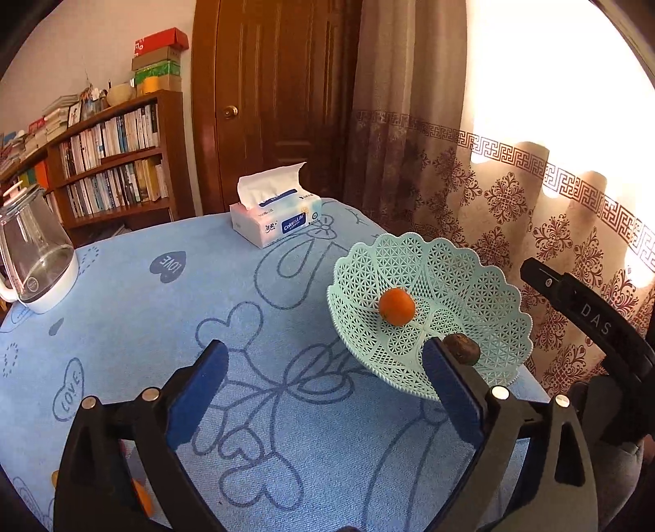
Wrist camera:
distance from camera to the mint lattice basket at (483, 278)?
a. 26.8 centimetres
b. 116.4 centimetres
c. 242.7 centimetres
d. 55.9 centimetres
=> a
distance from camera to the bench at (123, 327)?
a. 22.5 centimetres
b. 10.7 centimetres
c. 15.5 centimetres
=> a
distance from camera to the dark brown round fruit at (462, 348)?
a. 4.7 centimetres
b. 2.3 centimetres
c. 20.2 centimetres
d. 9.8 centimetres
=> c
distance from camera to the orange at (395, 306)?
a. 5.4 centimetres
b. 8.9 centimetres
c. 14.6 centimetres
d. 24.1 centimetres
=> d
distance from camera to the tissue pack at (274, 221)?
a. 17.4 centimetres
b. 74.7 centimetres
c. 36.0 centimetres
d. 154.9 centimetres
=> c
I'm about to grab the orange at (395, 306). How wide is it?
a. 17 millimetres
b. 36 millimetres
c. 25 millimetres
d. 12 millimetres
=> b
